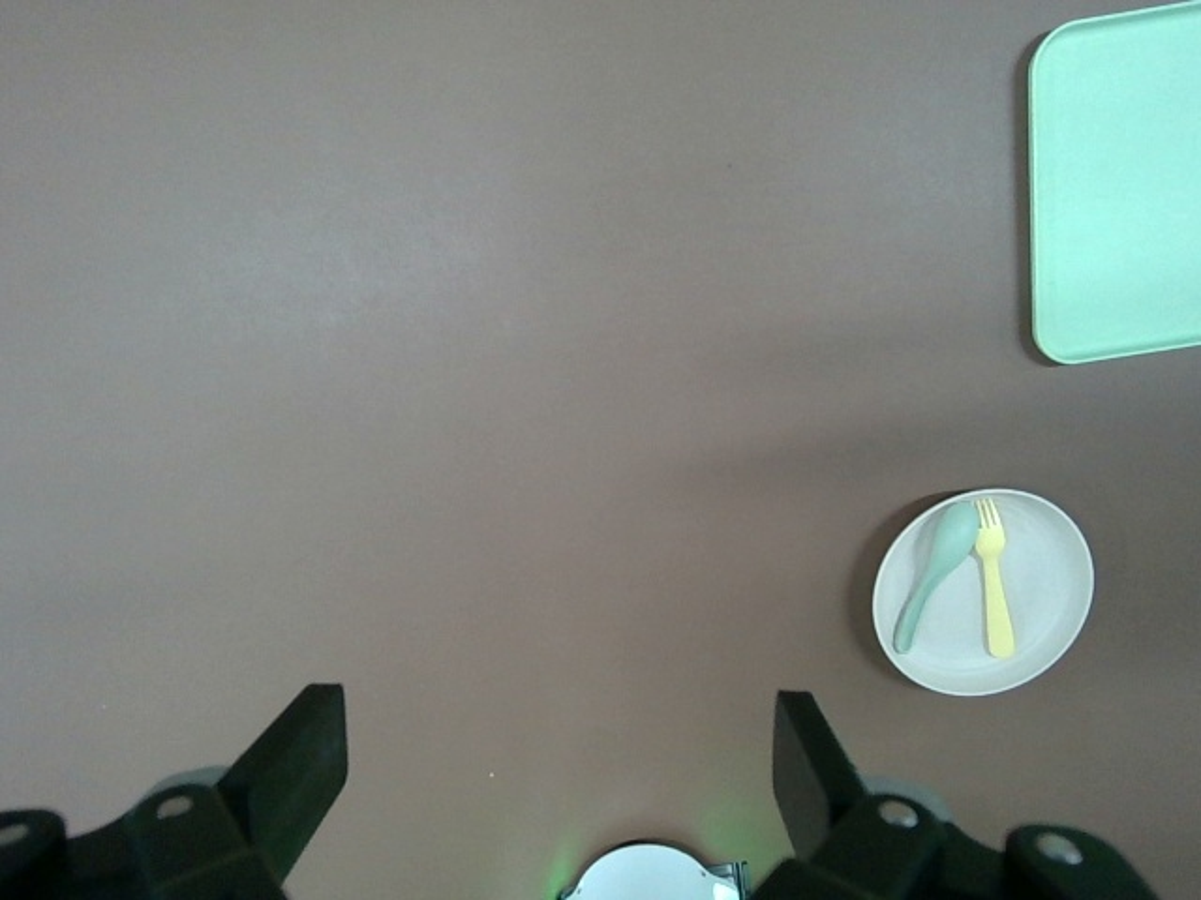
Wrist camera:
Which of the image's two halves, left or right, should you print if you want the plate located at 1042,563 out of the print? Left
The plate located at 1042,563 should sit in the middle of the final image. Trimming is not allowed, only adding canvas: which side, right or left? Right
